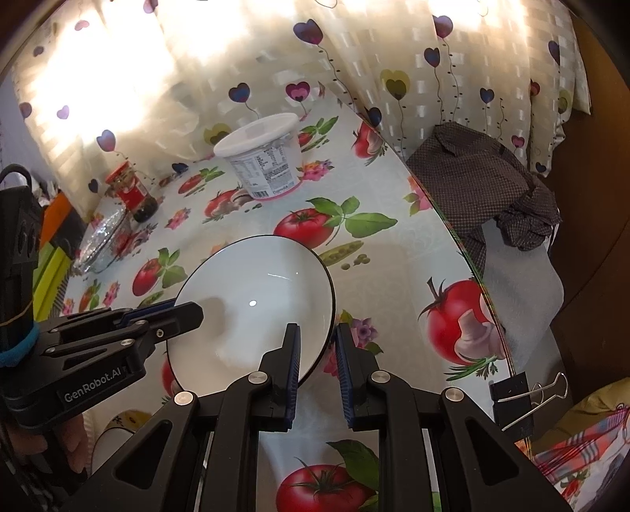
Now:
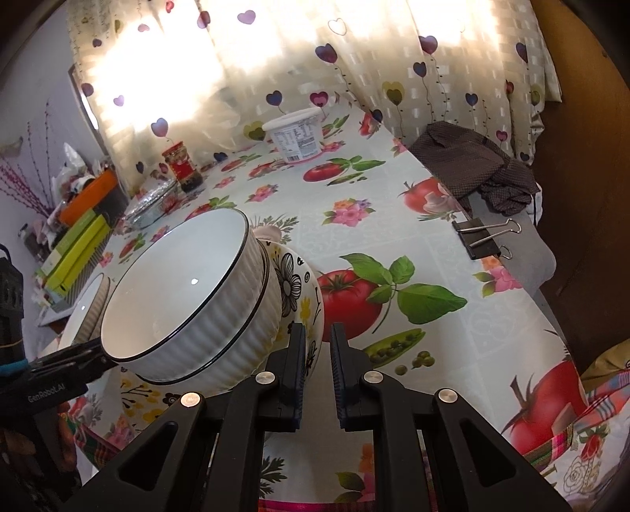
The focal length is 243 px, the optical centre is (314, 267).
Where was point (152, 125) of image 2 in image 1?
[98, 139]
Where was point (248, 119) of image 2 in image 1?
[208, 121]
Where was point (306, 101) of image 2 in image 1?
[282, 94]
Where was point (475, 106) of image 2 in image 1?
[490, 104]
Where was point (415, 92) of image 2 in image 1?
[424, 86]
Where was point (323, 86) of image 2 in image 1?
[303, 75]
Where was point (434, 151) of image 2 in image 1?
[442, 160]
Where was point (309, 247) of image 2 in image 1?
hidden
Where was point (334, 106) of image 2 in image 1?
[318, 100]
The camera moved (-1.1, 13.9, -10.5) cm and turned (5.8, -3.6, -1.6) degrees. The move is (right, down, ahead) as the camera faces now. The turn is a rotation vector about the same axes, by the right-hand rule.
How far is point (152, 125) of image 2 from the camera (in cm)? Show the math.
Match in image 1: (98, 139)
Lens distortion: too large to triangulate
Depth by eye ~ 52.3 cm
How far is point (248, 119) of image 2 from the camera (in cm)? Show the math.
Match in image 1: (208, 121)
Lens distortion: too large to triangulate
Depth by eye ~ 58.9 cm
